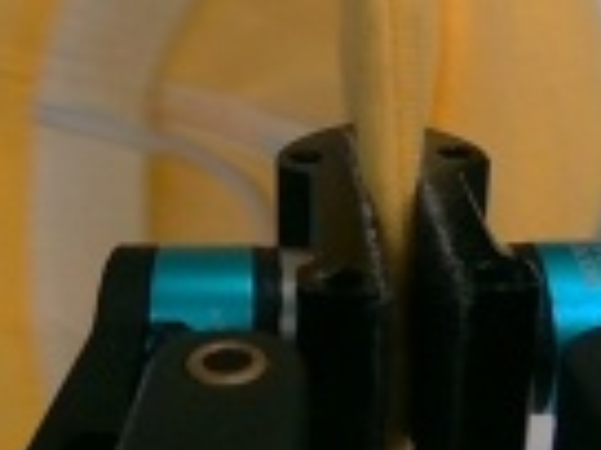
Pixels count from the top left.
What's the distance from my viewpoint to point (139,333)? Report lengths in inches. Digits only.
3.2
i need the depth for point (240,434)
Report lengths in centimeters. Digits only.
6.5
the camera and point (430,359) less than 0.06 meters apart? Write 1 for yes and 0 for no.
0
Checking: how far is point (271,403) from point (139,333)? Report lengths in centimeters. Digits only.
1.9
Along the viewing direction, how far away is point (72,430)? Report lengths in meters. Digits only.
0.073
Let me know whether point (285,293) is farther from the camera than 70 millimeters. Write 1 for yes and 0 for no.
1
